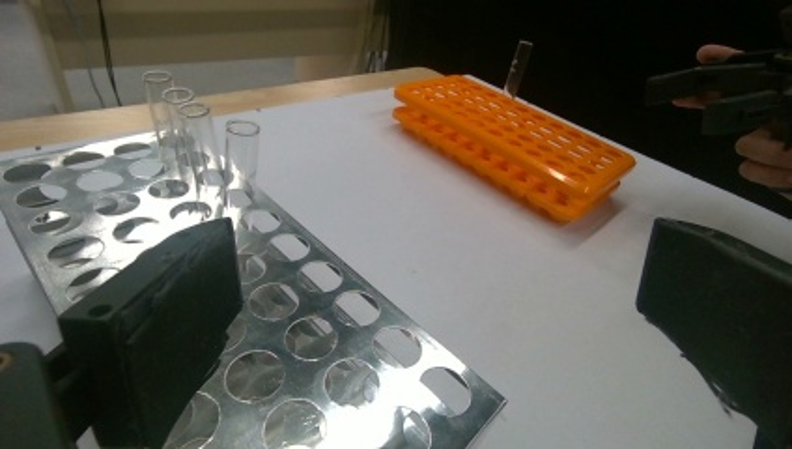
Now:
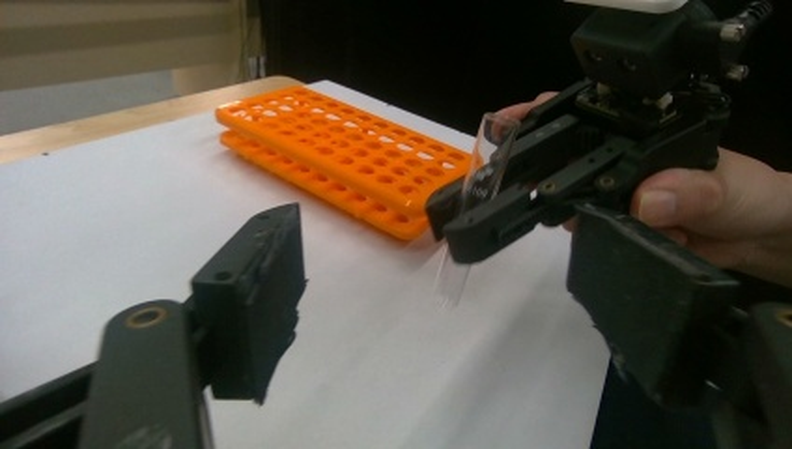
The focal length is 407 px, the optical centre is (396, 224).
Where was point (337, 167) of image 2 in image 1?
[508, 147]
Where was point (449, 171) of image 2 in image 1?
[608, 165]
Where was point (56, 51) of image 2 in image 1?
[216, 33]
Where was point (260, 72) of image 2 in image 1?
[377, 65]
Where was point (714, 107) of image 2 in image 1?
moved
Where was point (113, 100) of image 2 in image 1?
[243, 79]
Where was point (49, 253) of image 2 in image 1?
[278, 184]
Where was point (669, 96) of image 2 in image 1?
out of view
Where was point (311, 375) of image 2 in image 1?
[493, 313]
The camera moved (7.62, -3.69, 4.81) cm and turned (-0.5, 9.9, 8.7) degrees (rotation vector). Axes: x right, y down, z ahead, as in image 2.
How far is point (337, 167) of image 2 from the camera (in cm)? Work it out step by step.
In image 1: (508, 147)
Lens distortion: small
Corrected for the turn = (508, 147) rotated by (0.5, -9.9, -8.7) degrees = (423, 135)
Parallax in x = 423 − 337 = 86 px
Pixels from centre = 423 − 396 = 27 px
Depth = (focal length × move right − pixels from centre × move ahead) ÷ parallax = (407 × 7.62 − 27 × 4.81) ÷ 86 = (3101.34 − 129.87) ÷ 86 = 2971.47 ÷ 86 = 34.6 cm
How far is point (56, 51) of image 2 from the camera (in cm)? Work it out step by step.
In image 1: (216, 33)
Lens distortion: small
Corrected for the turn = (216, 33) rotated by (0.5, -9.9, -8.7) degrees = (92, 46)
Parallax in x = 92 − 56 = 36 px
Pixels from centre = 92 − 396 = -304 px
Depth = (focal length × move right − pixels from centre × move ahead) ÷ parallax = (407 × 7.62 − (-304) × 4.81) ÷ 36 = (3101.34 − (-1462.24)) ÷ 36 = 4563.58 ÷ 36 = 126.8 cm
